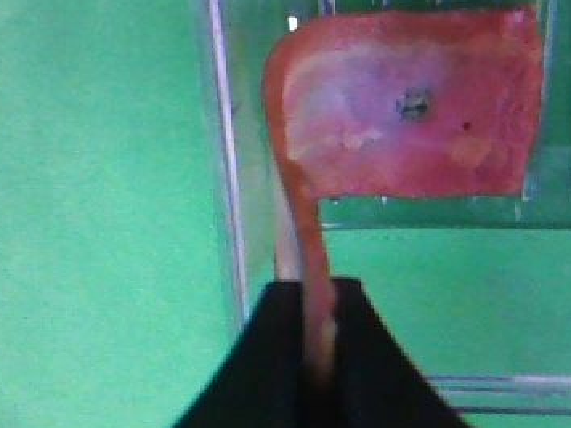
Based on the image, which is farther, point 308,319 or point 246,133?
point 246,133

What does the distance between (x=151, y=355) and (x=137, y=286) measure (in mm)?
22

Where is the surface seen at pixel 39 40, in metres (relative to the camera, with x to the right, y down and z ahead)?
(-0.053, -0.037, 0.169)

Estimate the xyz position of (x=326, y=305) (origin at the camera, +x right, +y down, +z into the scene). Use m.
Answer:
(0.005, 0.012, 0.108)

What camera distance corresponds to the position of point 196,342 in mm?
209

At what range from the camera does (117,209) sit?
19.0cm

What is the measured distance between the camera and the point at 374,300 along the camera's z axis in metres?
0.197

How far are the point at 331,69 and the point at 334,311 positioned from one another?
0.068 metres

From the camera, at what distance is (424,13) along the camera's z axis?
0.156 m

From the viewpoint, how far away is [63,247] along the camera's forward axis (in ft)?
0.646

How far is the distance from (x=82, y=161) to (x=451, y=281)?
0.091 meters

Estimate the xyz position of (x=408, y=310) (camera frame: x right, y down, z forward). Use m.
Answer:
(0.030, 0.023, 0.198)

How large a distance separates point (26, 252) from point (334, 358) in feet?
0.407

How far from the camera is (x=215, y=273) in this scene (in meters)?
0.197

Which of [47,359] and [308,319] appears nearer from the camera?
[308,319]

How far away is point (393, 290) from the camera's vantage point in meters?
0.195

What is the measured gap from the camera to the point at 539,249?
0.185 meters

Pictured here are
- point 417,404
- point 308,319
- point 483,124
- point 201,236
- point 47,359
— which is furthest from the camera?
point 47,359

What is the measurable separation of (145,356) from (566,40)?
130mm

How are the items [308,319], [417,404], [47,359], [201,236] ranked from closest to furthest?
[417,404] < [308,319] < [201,236] < [47,359]

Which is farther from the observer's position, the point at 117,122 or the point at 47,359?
the point at 47,359

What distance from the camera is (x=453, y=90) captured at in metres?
0.162

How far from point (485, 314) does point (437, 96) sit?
62mm
